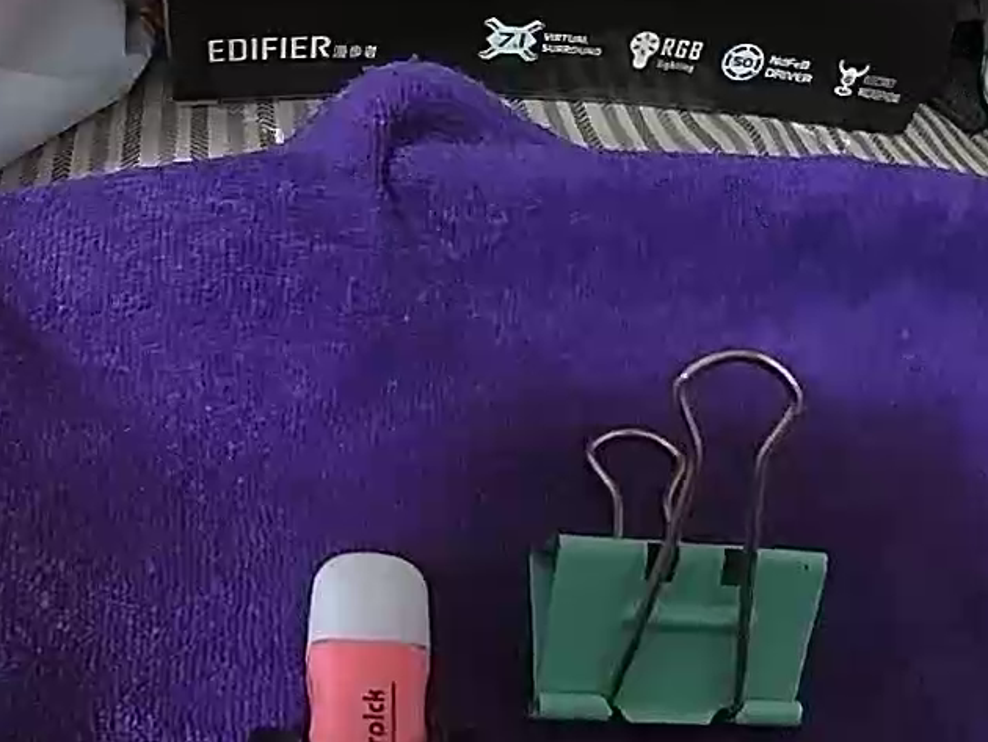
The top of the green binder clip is 0.027 m above the bed.
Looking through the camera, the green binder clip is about 0.128 m away.
